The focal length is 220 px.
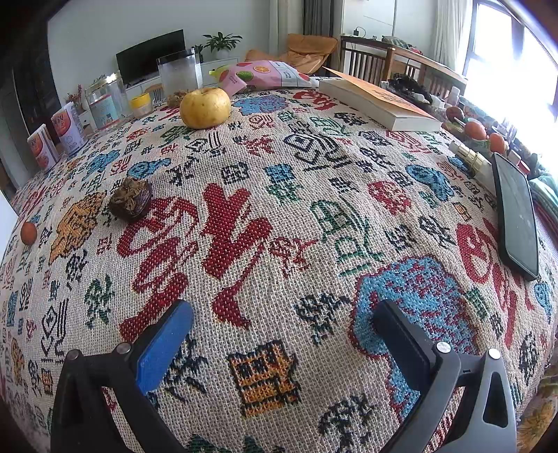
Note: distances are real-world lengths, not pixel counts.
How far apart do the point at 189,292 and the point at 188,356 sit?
0.040 metres

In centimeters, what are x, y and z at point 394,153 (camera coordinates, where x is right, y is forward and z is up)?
(13.0, 21.1, 10.1)

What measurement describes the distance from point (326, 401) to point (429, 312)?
83 mm

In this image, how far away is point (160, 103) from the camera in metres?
0.371

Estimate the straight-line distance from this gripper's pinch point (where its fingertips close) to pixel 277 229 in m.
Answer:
0.048

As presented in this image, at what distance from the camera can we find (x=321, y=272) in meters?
0.127

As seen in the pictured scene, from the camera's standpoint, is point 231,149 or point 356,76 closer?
point 231,149

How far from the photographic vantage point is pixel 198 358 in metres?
0.098

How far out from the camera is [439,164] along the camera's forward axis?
210mm

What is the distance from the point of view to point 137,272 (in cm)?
12.6

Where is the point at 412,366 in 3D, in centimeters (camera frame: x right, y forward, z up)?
(5.2, 6.4, -5.1)

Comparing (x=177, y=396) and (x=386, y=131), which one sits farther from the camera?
(x=386, y=131)

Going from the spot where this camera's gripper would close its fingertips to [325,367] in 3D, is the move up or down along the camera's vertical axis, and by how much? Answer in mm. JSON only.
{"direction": "down", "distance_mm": 28}

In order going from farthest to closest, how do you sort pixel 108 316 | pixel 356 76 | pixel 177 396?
pixel 356 76 > pixel 108 316 > pixel 177 396

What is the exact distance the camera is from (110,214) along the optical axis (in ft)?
0.528

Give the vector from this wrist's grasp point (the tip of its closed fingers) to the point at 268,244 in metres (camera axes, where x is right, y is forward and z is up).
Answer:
(-0.010, 0.012, 0.034)

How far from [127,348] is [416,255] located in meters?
0.177

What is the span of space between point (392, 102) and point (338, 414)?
1.179 ft

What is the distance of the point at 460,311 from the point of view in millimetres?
105

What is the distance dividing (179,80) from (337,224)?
408mm

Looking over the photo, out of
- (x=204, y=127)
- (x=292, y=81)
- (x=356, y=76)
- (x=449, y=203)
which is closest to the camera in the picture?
(x=449, y=203)

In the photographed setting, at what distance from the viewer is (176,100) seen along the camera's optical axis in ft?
1.053

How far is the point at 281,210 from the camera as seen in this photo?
15.7 cm

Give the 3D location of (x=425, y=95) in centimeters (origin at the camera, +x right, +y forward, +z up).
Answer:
(49.9, 49.3, 50.6)

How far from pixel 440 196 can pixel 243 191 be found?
0.191 metres

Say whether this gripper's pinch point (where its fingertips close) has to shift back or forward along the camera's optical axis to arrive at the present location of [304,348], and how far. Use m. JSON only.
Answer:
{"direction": "back", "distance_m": 0.027}

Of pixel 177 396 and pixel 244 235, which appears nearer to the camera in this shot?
pixel 177 396
